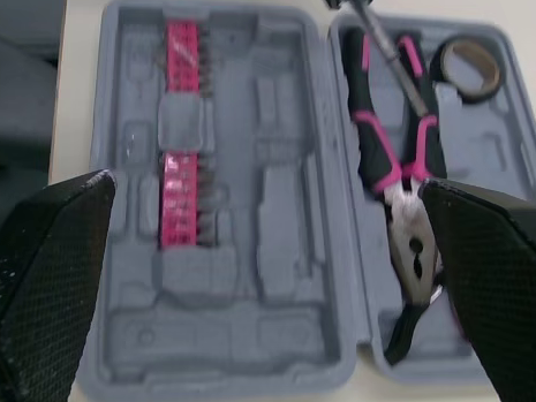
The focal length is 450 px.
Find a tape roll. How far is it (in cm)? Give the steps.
Pixel: (468, 50)
Edge pixels: (440, 47), (496, 91)
Apparent span = sqrt((496 - 440)^2 + (91 - 47)^2) = 71 px
Real span ≈ 4.3 cm
Distance from the camera = focal length * real span / apparent span = 450 * 4.3 / 71 = 27.3 cm
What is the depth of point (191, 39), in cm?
25.3
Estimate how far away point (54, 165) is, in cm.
23.2
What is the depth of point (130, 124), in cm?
23.8
